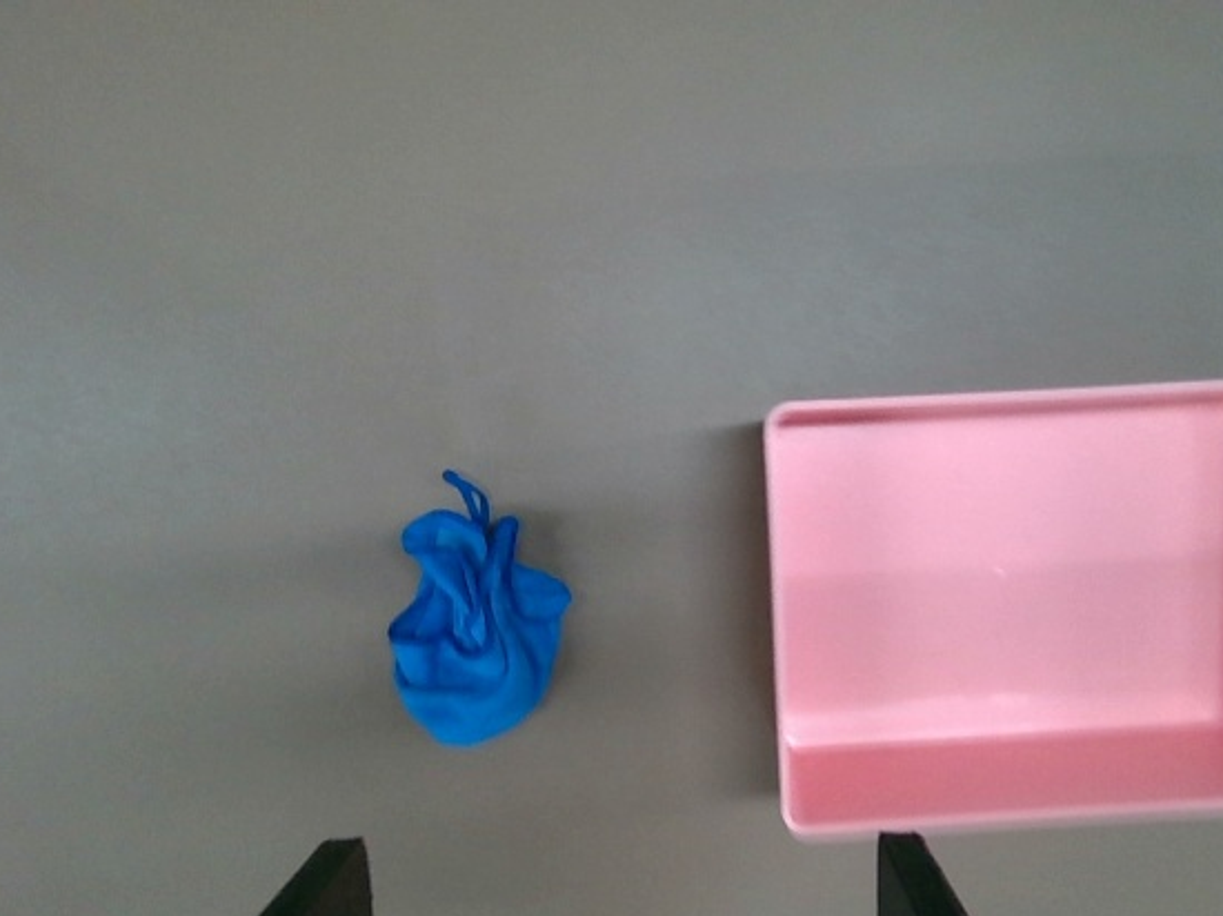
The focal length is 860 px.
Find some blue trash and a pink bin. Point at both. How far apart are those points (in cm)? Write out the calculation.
Blue trash: pixel (479, 630), depth ≈ 51.7 cm
Pink bin: pixel (1066, 603), depth ≈ 56.1 cm
Gap in the image plane ≈ 37.3 cm
Depth gap = 56.1 − 51.7 = 4.4 cm
Distance = √(gap in the image plane² + depth gap²) = √(37.3² + 4.4²) = 37.6 cm
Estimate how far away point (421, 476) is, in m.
0.549
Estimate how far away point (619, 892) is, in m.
0.596
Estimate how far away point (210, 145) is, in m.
0.513
